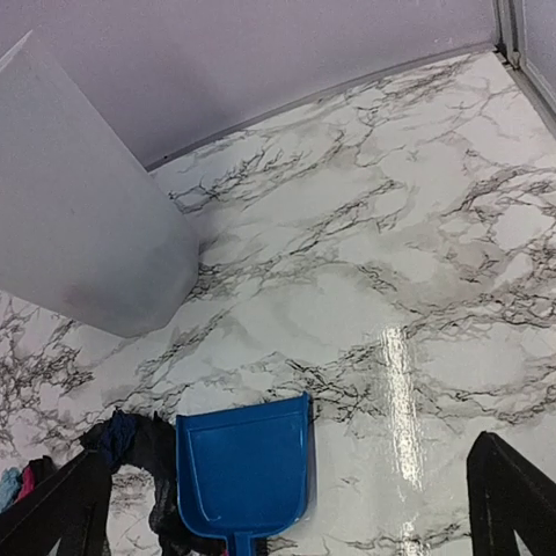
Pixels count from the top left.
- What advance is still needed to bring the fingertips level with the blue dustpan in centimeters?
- About 15.3 cm.
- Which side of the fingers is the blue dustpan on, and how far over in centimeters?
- 2.6 cm left.
